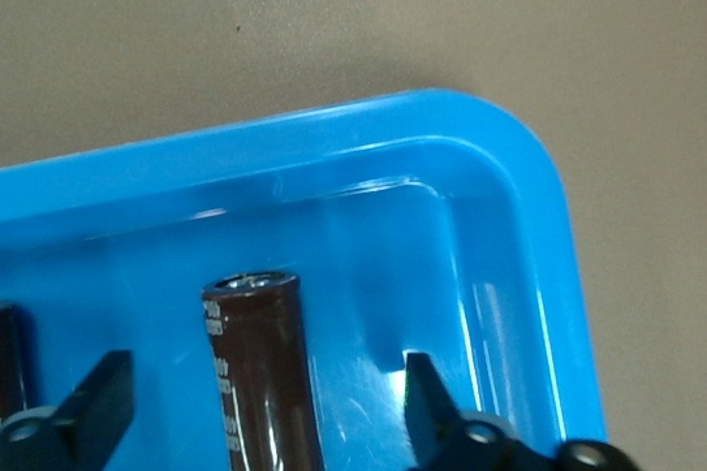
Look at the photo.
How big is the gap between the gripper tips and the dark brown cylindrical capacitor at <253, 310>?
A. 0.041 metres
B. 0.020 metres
A.
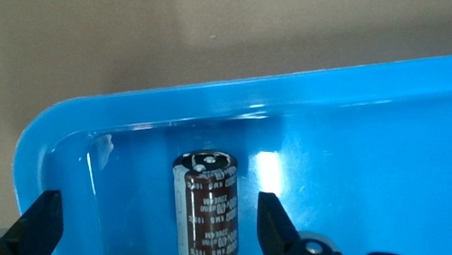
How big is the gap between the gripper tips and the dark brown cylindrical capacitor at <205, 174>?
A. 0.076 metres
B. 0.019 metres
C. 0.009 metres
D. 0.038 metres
D.
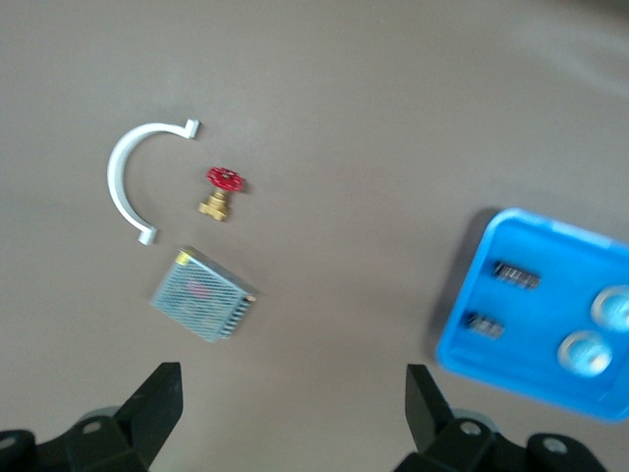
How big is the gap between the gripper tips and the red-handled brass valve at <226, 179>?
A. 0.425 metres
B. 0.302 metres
A.
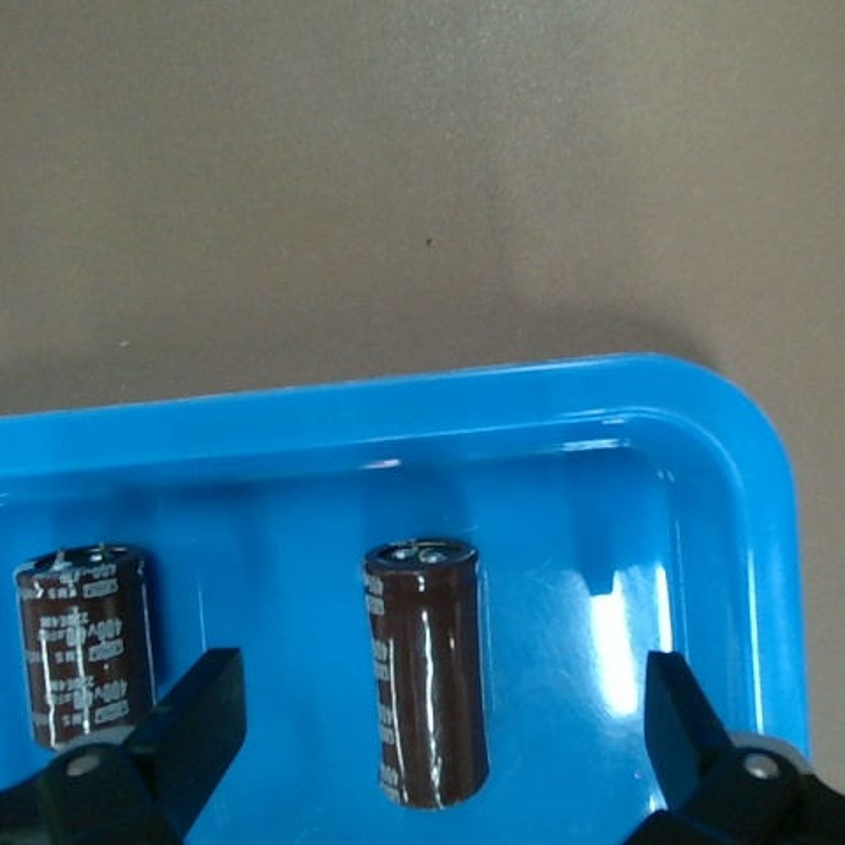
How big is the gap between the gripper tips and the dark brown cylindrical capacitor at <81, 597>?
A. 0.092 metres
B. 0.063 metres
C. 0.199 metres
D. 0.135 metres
A.
